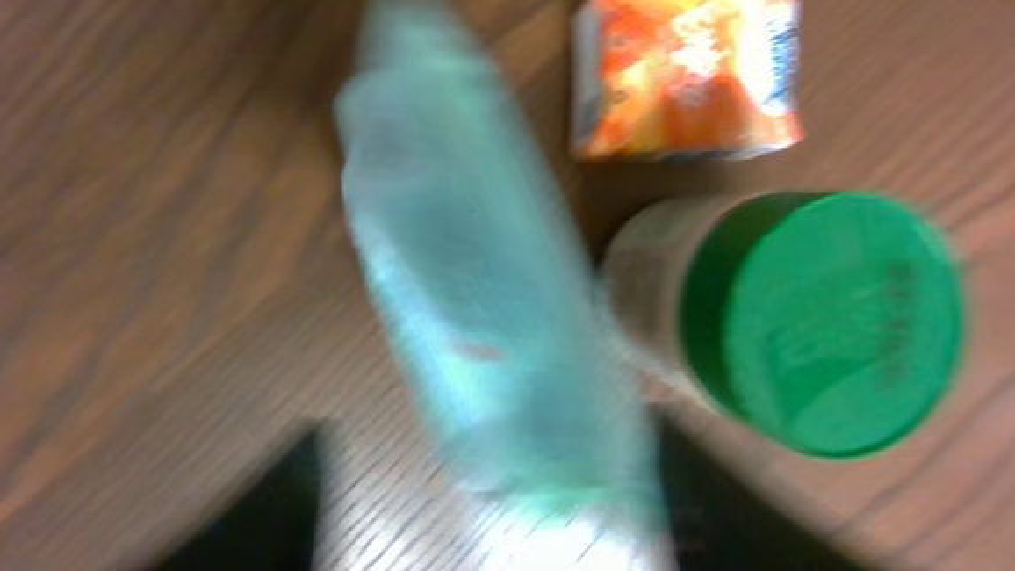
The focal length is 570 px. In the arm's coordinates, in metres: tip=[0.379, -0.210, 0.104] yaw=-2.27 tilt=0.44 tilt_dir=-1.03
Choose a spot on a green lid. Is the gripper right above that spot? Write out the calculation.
Green lid: pixel (822, 317)
Where the gripper would land: (430, 345)
Gap right in the image ≈ 0.085 m
Gap up in the image ≈ 0.020 m
Image right, in the arm's axes = (cos(yaw), sin(yaw)) = (cos(-2.27), sin(-2.27)) = (-0.644, -0.765)
Image up, in the arm's axes = (-sin(yaw), cos(yaw)) = (0.765, -0.644)
Move = gap right × image right + gap up × image up = 0.085 × (-0.644, -0.765) + 0.020 × (0.765, -0.644) = (-0.039, -0.078) m
New position = tip + move = (0.379, -0.210) + (-0.039, -0.078) = (0.340, -0.288) m
Length of the move = √((-0.039)² + (-0.078)²) = 0.087 m
Lined up (within 0.02 m)? 0.087 ≥ 0.02, so no
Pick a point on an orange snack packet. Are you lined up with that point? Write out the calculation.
Orange snack packet: pixel (685, 46)
Where the gripper would land: (430, 345)
Gap right in the image ≈ 0.080 m
Gap up in the image ≈ 0.101 m
Image right, in the arm's axes = (cos(yaw), sin(yaw)) = (cos(-2.27), sin(-2.27)) = (-0.644, -0.765)
Image up, in the arm's axes = (-sin(yaw), cos(yaw)) = (0.765, -0.644)
Move = gap right × image right + gap up × image up = 0.080 × (-0.644, -0.765) + 0.101 × (0.765, -0.644) = (0.026, -0.126) m
New position = tip + move = (0.379, -0.210) + (0.026, -0.126) = (0.405, -0.336) m
Length of the move = √(0.026² + (-0.126)²) = 0.129 m
Lined up (within 0.02 m)? 0.129 ≥ 0.02, so no
